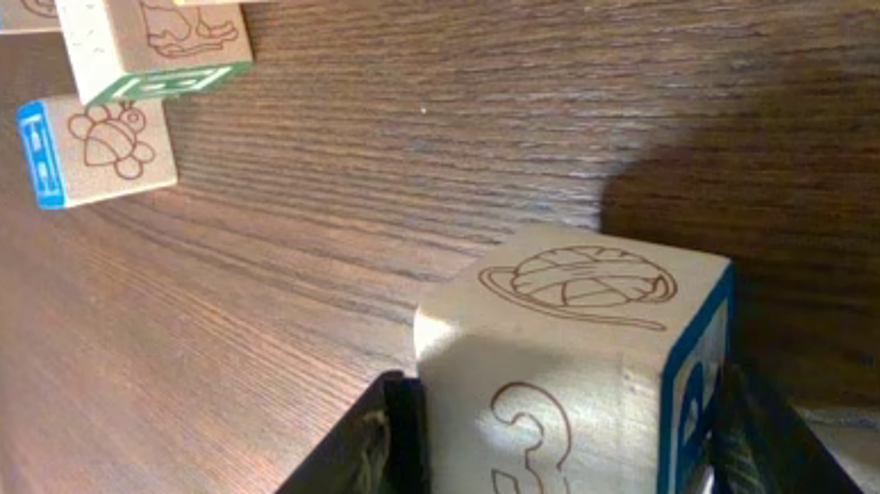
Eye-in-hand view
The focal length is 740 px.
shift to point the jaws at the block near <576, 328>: Right 0.4 cm; up 1.7 cm
